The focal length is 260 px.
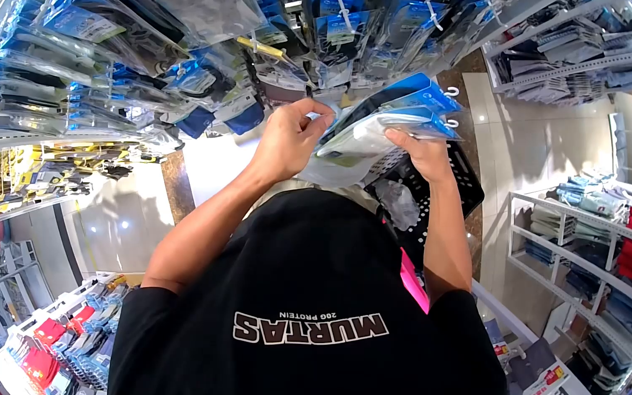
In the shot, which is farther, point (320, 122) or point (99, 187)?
point (99, 187)

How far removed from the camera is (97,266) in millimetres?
1982

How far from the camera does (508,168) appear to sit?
1.524 metres

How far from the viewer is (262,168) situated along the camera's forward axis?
0.294m

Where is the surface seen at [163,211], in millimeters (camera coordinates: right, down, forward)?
(-1124, 100, 1659)

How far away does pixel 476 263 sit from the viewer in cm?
166.9

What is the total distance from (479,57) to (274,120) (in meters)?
1.915

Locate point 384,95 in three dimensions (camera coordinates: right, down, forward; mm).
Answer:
(89, -129, 301)

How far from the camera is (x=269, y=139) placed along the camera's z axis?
11.72 inches

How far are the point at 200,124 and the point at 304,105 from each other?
0.624 m

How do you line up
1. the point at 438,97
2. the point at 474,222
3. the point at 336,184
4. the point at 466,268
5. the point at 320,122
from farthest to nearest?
1. the point at 474,222
2. the point at 336,184
3. the point at 466,268
4. the point at 320,122
5. the point at 438,97

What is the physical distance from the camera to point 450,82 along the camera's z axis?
1351 mm

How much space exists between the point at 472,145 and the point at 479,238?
0.698m

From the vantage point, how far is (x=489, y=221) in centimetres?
159.3

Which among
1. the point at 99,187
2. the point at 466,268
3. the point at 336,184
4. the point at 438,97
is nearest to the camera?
the point at 438,97

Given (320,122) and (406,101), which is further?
(320,122)

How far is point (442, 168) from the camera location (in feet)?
1.152

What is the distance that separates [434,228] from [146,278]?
0.457 m

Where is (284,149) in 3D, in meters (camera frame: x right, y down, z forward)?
(-0.036, -0.055, 0.293)

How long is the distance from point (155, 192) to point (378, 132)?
70.48 inches

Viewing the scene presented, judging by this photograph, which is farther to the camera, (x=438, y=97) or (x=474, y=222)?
(x=474, y=222)

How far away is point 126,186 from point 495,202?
288.1cm

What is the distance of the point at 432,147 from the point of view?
13.45 inches
